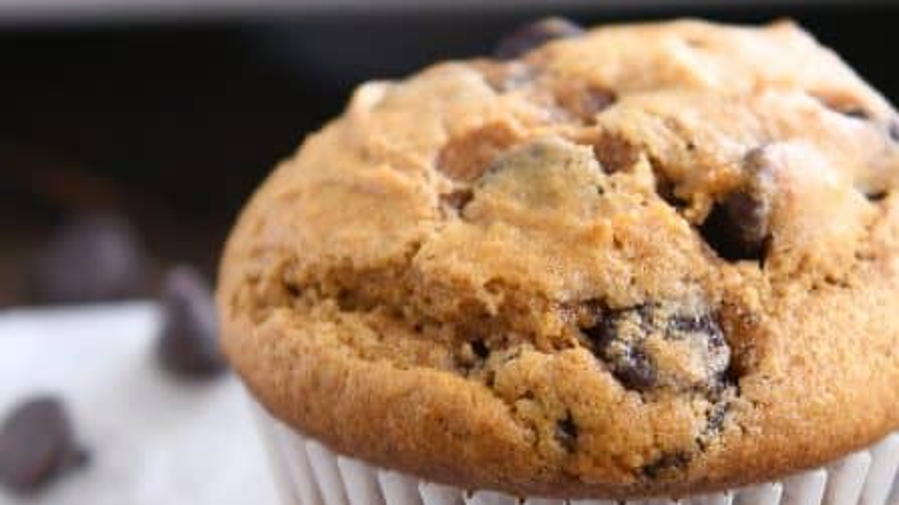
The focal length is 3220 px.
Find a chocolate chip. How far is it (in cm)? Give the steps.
Pixel: (662, 349)
Edge pixels: (590, 334), (729, 361)
Apparent span = √((729 − 590)² + (361 − 334)²) = 142 px
Physical span ≈ 1.2 cm
Depth = focal length × physical span ÷ apparent span = 3220 × 1.2 ÷ 142 = 27.2 cm
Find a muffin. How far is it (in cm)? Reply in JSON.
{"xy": [612, 383], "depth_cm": 28.1}
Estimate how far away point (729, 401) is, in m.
0.282
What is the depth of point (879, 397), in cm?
28.7
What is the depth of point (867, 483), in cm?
29.4
